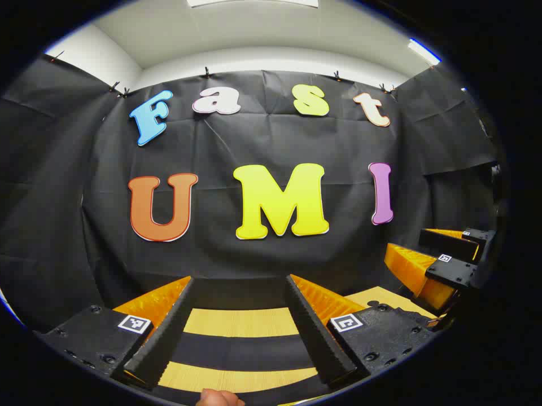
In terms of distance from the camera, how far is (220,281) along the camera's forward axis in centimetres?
57.5

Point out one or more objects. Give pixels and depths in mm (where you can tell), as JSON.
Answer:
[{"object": "wooden bench", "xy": [239, 322], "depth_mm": 485}, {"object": "booth wall", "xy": [52, 186]}]

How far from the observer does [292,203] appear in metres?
0.626

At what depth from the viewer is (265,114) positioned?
0.632 metres

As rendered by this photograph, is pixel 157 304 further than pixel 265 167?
No

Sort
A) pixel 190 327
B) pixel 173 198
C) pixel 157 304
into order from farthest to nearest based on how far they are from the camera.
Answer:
pixel 173 198 > pixel 190 327 > pixel 157 304

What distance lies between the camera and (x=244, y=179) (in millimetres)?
602

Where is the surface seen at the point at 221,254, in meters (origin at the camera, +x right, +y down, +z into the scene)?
(-0.167, 0.202, 0.579)

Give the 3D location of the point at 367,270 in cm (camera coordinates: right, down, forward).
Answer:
(40.8, 31.0, 62.4)

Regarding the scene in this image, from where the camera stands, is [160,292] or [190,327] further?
[190,327]

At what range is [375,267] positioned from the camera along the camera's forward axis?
24.40 inches

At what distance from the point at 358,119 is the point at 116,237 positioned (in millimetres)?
1224

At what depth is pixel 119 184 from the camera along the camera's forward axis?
20.97 inches

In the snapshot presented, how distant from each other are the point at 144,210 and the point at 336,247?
742 mm

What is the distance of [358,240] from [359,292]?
0.264m

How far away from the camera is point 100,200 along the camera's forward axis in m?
0.507

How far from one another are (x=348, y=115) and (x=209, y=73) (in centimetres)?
69.3

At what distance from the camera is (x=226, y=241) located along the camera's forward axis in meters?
0.584
